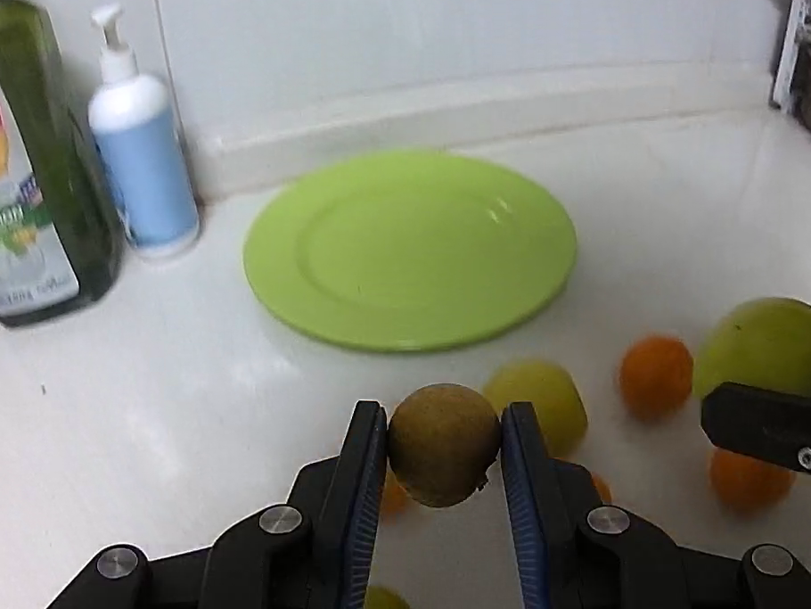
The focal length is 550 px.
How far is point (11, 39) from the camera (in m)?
0.223
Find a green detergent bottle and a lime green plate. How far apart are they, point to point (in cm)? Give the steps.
Green detergent bottle: pixel (11, 177), depth: about 25.4 cm
Lime green plate: pixel (392, 250), depth: about 37.4 cm
Offset across the image: about 23.3 cm
Depth offset = 37.4 - 25.4 = 12.0 cm
Straight-line distance = sqrt(offset across the image^2 + depth offset^2) = sqrt(23.3^2 + 12.0^2) = 26.2 cm
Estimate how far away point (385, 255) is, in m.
0.368
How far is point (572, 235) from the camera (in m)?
0.358
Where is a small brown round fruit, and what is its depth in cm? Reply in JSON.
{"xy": [441, 427], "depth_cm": 11.3}
